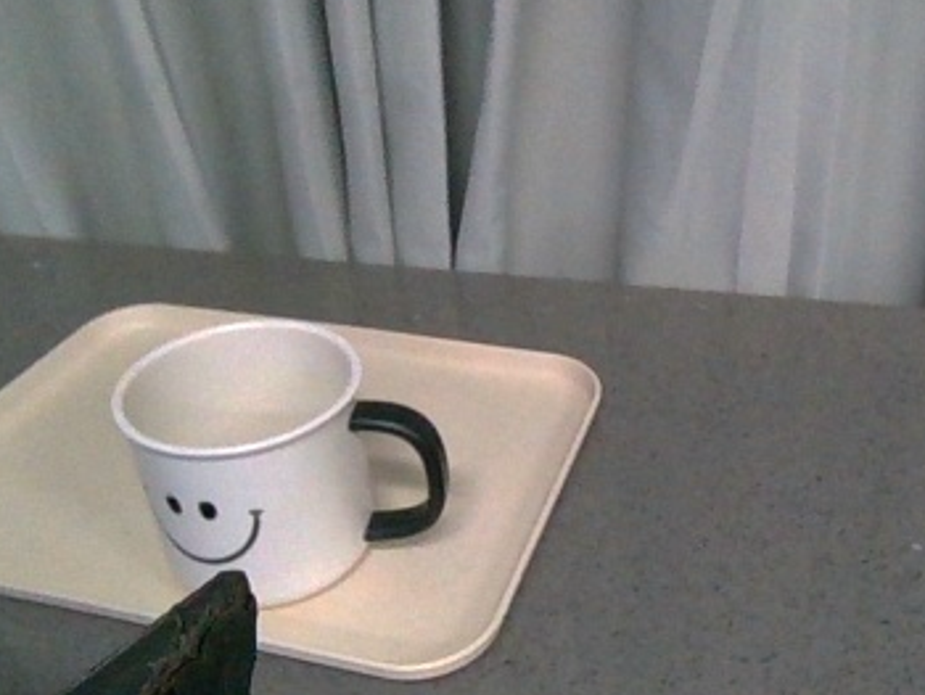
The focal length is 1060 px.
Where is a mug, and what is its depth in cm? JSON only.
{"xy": [244, 418], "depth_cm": 47.2}
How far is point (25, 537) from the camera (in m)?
0.47
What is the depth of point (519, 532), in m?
0.47
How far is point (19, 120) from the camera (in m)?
0.71
